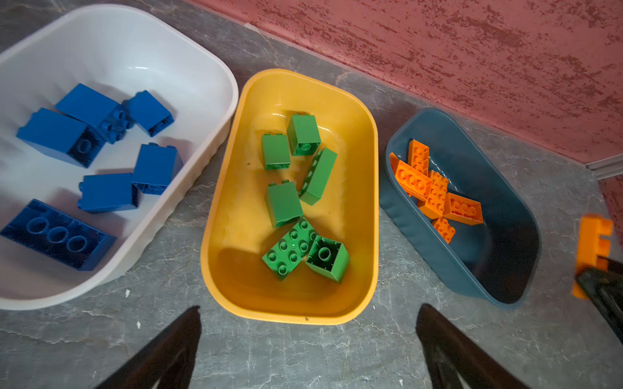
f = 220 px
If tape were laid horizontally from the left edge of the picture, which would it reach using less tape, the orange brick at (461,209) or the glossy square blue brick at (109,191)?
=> The glossy square blue brick
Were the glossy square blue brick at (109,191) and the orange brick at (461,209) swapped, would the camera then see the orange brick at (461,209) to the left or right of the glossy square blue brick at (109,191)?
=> Left
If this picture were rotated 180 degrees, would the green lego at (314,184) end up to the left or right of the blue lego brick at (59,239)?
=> Left
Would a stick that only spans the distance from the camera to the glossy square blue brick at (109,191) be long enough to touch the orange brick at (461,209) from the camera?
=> No
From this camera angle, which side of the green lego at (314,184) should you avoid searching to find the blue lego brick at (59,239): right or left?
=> Right
